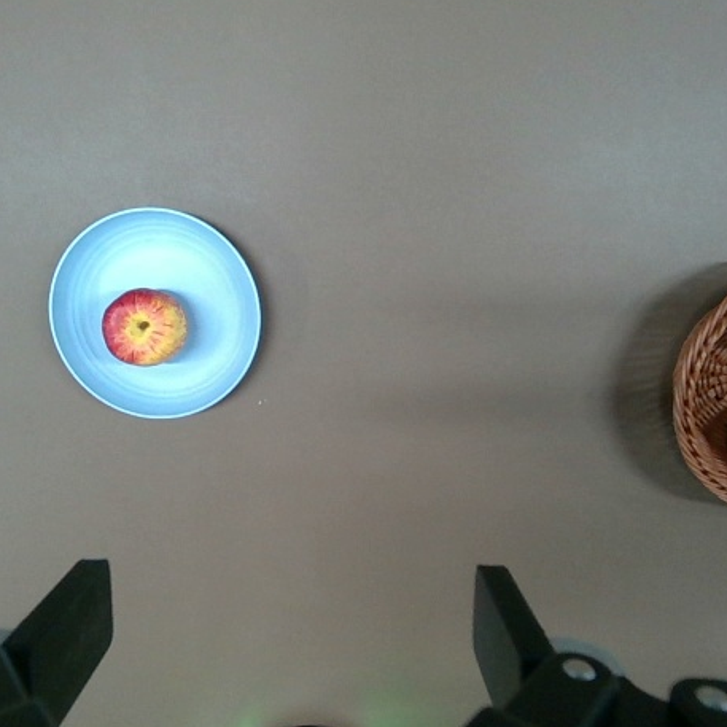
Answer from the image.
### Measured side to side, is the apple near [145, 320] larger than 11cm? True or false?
false

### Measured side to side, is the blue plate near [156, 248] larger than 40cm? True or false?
false

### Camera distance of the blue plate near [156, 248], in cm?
58.4cm

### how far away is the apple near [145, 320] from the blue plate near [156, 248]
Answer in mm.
85mm

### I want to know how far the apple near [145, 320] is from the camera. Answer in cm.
53.8cm

